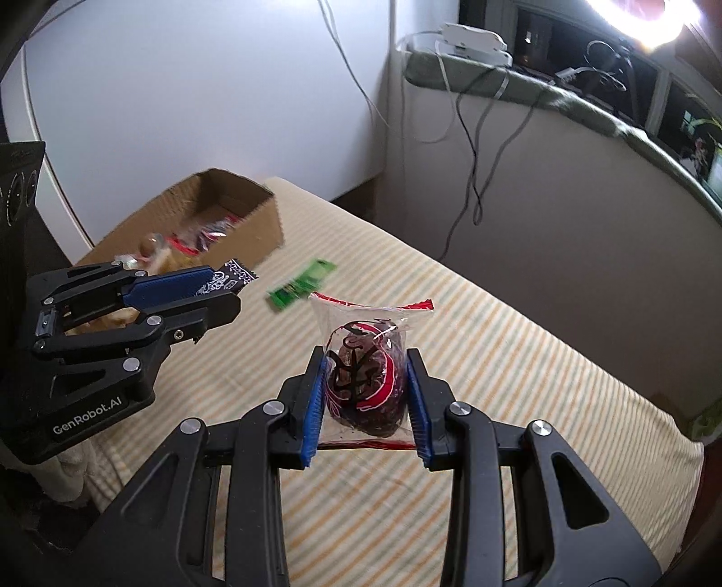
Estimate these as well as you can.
> Relative to the dark snack at (365, 375), how far back does pixel (375, 172) sit? Answer in a sentence.
The depth gap between the dark snack at (365, 375) and the farther pixel (375, 172) is 54.8cm.
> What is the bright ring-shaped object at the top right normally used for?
Giving light
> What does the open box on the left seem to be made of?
It seems to be made of brown cardboard.
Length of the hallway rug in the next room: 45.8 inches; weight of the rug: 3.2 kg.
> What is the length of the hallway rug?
45.8 inches
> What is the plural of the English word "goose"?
Geese
> Give the range difference of pixel (464, 349) relative to pixel (340, 437). Answer in a sentence.
From the camera, pixel (464, 349) is more distant than pixel (340, 437) by 12.6cm.
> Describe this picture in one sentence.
A black gripper with blue pads holds up a clear packet with something dark inside, above a bed-like surface covered in striped fabric, while a second gripper is at the left near an open box.
> How far into the scene is the striped cloth at (519, 384), counting from the camera? Answer in a sentence.
The distance between the lens and the striped cloth at (519, 384) is 19.3cm.
